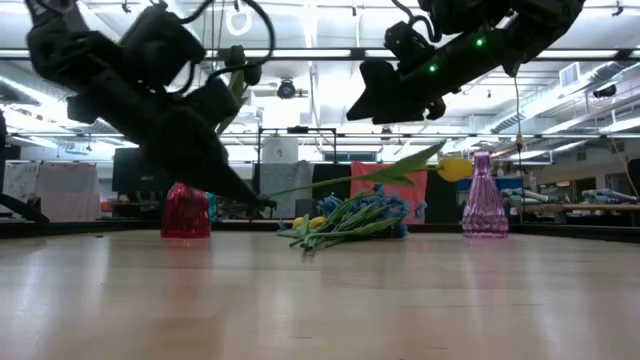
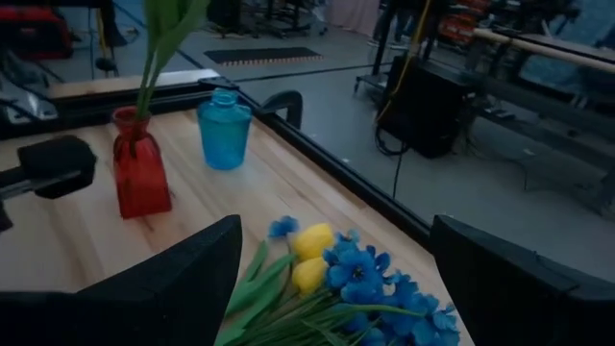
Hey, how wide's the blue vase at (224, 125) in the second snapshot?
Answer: 2.4 inches
